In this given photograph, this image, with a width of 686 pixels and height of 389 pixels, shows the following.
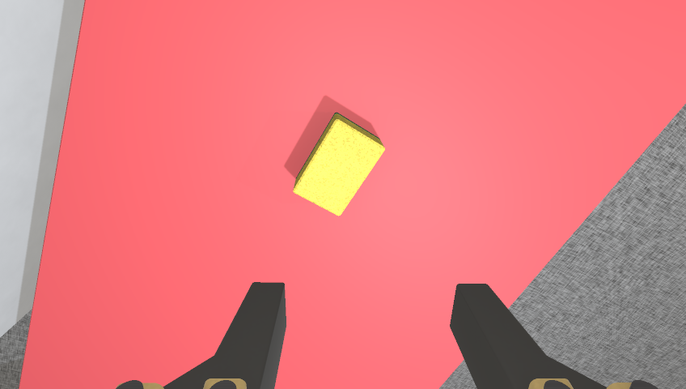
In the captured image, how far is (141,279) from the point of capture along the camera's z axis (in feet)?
1.450

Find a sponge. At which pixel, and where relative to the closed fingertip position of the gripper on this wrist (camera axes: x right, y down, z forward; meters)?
[338,164], offset (-0.012, -0.060, 0.258)

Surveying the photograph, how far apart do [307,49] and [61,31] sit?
0.587 meters

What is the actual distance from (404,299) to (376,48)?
1.073 ft

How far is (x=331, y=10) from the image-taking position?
0.324 meters

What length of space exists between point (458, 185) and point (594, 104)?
16.8cm

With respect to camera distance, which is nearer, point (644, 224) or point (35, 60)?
point (35, 60)

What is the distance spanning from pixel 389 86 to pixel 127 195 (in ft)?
1.059

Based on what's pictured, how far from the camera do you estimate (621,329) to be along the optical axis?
154.9cm

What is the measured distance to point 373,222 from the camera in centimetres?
42.2

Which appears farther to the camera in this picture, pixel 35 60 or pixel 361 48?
pixel 35 60

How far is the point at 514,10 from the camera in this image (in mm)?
331

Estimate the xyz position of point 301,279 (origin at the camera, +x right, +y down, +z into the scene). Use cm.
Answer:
(-5.6, 11.3, 45.2)

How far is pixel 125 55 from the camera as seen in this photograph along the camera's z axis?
13.10 inches

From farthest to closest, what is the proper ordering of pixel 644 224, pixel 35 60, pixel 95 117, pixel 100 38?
pixel 644 224 → pixel 35 60 → pixel 95 117 → pixel 100 38

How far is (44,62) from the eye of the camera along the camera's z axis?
61.7cm

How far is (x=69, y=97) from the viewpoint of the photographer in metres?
0.347

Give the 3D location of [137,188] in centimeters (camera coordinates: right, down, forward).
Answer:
(-23.7, -0.7, 39.0)
